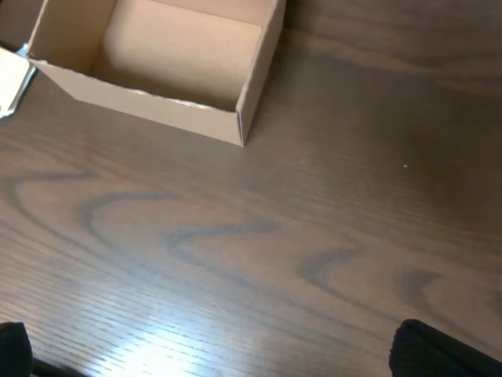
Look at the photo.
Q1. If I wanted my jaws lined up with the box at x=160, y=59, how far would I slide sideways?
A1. 5.4 centimeters to the left

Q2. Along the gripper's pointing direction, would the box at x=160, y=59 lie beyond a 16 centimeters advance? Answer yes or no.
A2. yes

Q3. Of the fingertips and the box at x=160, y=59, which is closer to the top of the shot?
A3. the box at x=160, y=59

